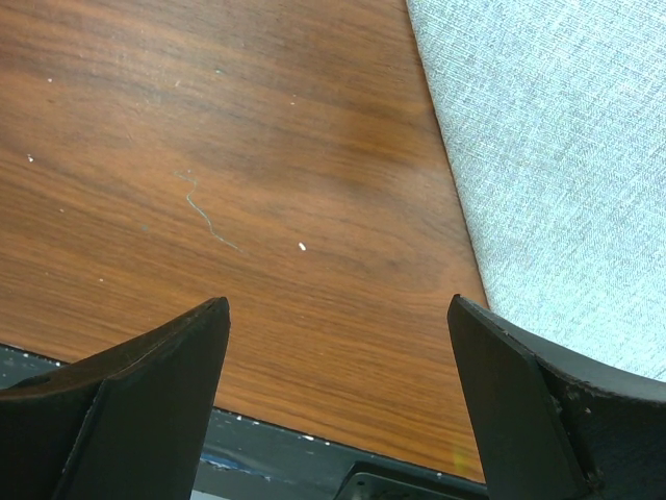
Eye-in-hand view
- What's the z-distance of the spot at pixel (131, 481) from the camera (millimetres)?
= 82
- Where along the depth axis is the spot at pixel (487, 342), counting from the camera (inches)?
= 4.4
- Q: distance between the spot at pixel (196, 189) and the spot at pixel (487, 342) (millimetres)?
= 169
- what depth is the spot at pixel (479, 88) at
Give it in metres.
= 0.180
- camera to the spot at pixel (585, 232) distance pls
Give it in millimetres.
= 215
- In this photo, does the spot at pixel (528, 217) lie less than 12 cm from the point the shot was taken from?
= No
